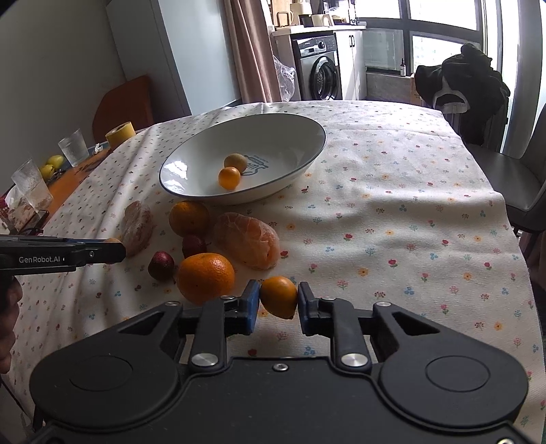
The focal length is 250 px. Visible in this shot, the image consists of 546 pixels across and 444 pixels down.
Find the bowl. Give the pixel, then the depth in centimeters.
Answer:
(290, 126), 33.9 centimeters

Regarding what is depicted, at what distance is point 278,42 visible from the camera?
133.2cm

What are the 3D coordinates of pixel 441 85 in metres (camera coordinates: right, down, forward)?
(0.711, -0.613, 0.829)

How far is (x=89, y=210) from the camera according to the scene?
33.8 cm

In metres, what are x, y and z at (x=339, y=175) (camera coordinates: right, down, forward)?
(0.069, -0.057, 0.284)

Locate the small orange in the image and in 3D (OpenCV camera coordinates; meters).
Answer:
(279, 297), at (0.000, 0.037, 0.127)

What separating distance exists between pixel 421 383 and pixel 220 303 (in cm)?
7.2

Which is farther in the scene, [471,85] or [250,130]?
[471,85]

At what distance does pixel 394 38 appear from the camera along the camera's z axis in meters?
1.944

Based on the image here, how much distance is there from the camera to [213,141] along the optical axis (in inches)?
14.16

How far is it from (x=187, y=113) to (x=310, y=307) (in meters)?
1.153

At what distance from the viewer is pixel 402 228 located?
8.26 inches

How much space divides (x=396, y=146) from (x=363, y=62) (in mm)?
2597

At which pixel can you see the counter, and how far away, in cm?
[392,204], 22.9 cm

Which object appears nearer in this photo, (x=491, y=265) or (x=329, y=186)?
(x=491, y=265)

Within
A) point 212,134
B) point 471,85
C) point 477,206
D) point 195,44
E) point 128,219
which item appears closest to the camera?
point 477,206

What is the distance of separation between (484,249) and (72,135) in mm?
940

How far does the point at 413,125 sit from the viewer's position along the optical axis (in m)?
0.358

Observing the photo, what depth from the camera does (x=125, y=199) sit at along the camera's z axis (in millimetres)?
329

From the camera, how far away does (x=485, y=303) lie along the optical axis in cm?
14.0
